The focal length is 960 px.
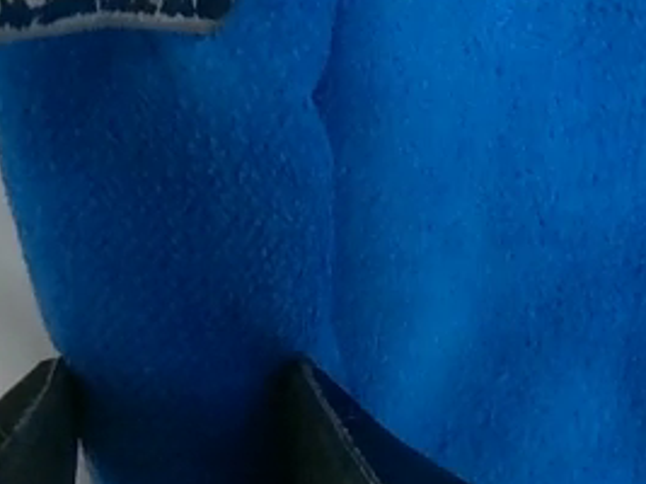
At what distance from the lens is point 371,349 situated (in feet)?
0.518

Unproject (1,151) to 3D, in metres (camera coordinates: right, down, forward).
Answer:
(-0.045, -0.013, 0.129)

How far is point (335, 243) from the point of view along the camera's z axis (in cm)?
15.1

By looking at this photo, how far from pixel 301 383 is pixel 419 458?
0.105 ft

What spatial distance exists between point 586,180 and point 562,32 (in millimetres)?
24

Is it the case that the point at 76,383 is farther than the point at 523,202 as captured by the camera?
No

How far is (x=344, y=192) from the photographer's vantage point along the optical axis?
0.150 meters

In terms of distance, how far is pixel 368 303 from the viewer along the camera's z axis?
6.13 inches

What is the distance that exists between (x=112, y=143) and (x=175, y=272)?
0.020 meters

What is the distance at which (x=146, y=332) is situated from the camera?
0.439 ft

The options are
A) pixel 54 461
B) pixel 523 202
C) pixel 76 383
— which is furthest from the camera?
pixel 523 202

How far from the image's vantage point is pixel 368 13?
143mm

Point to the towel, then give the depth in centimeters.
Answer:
(555, 85), 15.5 centimeters

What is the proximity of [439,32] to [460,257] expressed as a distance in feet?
0.118

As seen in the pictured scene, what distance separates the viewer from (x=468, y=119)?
0.153 meters

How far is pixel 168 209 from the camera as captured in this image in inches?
5.07

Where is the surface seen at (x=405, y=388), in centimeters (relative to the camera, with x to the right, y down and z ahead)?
(1.3, 2.4, 16.1)

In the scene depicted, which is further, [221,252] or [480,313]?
[480,313]
